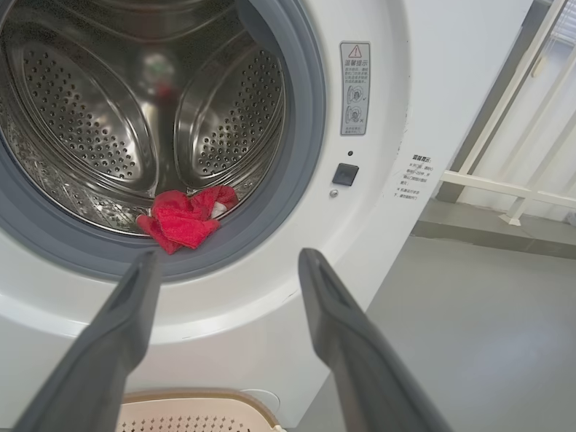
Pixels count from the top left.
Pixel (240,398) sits 46.5 cm from the camera.
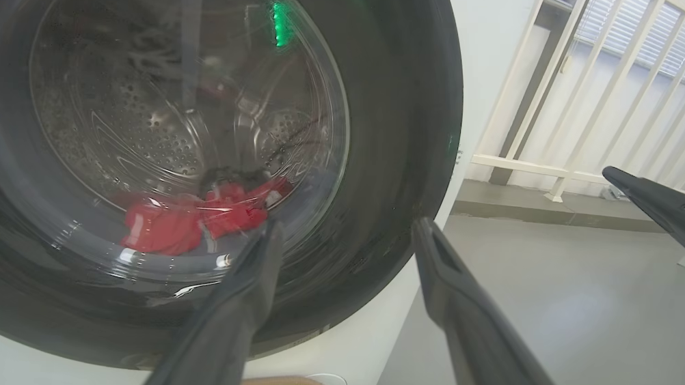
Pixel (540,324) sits 90.4 cm from the camera.
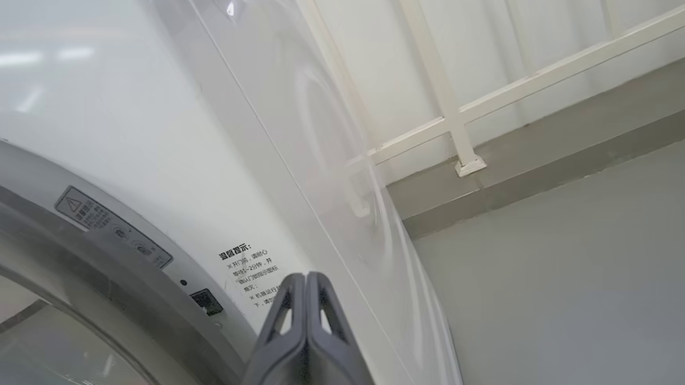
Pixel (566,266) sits 78.0 cm from the camera.
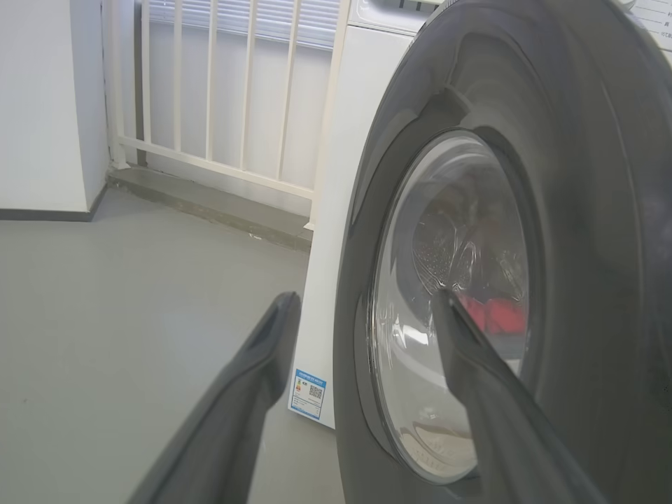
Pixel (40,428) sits 62.7 cm from the camera.
